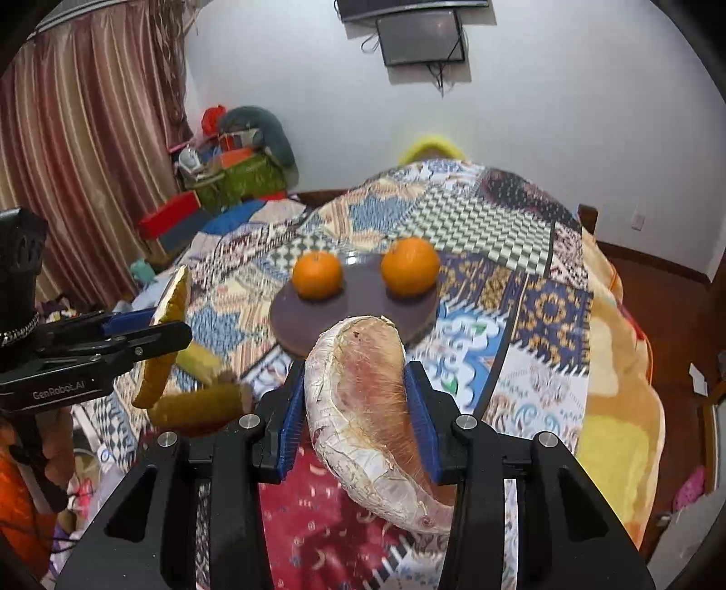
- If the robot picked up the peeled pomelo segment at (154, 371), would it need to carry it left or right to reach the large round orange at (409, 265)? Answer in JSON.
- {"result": "right"}
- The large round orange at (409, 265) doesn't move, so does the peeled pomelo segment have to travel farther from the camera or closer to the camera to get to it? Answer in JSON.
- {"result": "farther"}
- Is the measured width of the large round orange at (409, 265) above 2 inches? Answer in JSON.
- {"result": true}
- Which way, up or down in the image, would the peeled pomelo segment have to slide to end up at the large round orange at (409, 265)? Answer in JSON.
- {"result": "up"}
